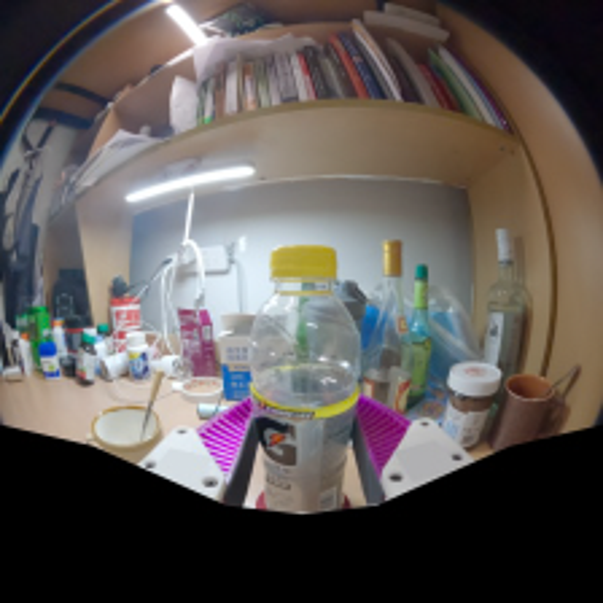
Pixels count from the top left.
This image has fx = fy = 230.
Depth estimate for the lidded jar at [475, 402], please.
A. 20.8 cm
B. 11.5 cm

A.

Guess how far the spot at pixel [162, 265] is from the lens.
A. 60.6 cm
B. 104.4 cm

A.

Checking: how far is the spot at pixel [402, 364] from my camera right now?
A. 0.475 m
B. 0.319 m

B.

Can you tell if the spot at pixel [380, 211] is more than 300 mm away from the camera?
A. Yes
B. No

A.

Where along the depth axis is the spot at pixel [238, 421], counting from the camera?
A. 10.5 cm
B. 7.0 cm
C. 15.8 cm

A.

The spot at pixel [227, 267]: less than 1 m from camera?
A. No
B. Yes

B.

